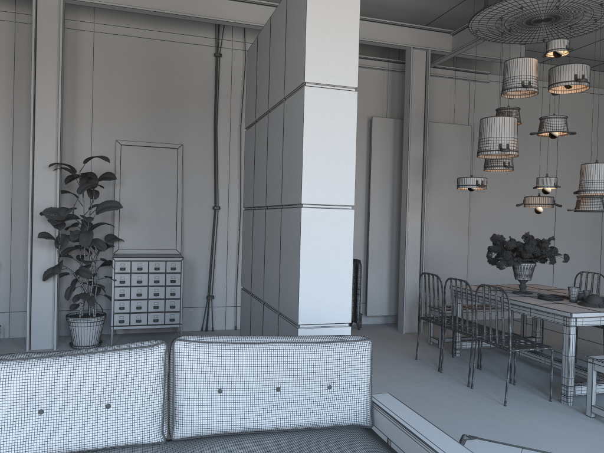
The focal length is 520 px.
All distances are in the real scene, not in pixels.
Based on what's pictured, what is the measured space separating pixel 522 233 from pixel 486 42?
3059mm

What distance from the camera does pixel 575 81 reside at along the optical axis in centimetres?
542

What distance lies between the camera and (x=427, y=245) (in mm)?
7747

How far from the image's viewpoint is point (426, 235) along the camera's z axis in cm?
774

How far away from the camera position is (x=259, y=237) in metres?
4.72

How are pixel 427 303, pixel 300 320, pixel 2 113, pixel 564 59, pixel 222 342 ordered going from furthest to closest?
1. pixel 564 59
2. pixel 427 303
3. pixel 2 113
4. pixel 300 320
5. pixel 222 342

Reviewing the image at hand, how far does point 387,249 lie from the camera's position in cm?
755

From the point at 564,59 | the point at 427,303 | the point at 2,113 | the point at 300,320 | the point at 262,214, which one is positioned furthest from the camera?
the point at 564,59

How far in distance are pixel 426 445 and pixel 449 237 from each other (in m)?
5.97

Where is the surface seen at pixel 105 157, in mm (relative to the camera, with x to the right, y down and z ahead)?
(-2171, -765, 5773)

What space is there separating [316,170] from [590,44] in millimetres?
6721

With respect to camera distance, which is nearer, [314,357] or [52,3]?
[314,357]

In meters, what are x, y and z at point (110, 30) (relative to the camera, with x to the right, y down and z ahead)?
(-2.39, -2.44, 6.52)

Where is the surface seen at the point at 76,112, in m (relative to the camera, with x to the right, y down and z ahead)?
(-2.77, -1.40, 6.43)

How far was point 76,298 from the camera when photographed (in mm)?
5841

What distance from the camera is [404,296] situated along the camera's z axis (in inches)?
278

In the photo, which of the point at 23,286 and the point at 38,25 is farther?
the point at 23,286

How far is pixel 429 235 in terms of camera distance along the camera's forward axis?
25.4 feet

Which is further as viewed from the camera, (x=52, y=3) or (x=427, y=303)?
(x=427, y=303)

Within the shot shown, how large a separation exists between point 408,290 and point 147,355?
5304 mm

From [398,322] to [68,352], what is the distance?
551cm

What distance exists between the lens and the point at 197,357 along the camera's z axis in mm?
2399

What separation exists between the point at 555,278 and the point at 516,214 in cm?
132
